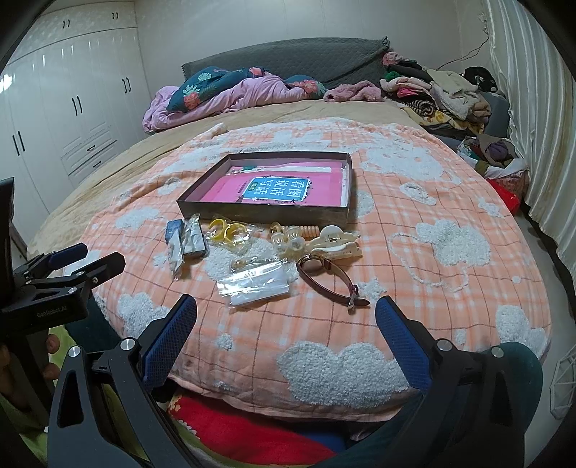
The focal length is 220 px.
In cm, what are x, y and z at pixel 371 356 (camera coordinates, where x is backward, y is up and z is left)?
(-19.7, -12.7, -9.0)

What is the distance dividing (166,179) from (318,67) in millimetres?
1899

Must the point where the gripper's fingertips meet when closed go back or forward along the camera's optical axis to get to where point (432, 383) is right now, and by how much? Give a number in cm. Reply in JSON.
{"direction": "back", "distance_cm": 8.1}

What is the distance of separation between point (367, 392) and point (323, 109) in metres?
1.288

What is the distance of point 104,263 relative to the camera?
131 mm

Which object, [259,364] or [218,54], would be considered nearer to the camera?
[259,364]

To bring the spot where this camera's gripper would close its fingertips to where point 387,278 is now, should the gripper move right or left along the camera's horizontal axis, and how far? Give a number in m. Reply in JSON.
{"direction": "right", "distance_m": 0.125}

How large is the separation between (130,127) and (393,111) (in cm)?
279.7

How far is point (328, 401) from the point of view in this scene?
0.197 meters

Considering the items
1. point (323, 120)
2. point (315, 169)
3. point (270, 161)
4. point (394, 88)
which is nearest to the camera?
point (315, 169)

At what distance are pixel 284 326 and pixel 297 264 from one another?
81 mm

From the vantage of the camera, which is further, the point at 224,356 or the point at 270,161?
the point at 270,161

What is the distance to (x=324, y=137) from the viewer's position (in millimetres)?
672

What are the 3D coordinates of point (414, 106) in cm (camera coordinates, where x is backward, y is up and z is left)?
(-121.6, 96.1, -95.1)

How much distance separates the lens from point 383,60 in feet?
4.609

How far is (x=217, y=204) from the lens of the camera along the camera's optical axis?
34.9cm

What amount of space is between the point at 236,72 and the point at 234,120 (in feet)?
2.477

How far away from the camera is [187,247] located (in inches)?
12.35

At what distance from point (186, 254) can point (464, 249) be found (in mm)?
434

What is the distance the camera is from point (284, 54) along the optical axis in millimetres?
1595

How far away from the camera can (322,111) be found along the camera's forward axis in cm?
103.4

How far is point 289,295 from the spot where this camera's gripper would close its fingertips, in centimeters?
13.6

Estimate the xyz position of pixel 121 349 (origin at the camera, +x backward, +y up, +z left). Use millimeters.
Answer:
(-60, -44, 64)

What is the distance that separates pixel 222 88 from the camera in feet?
4.454

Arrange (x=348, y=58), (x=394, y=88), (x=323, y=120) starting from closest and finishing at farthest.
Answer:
(x=323, y=120), (x=394, y=88), (x=348, y=58)

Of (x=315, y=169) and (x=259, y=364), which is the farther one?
(x=315, y=169)

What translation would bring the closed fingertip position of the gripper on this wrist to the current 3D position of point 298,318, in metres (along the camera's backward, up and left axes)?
(-0.107, -0.056, -0.013)
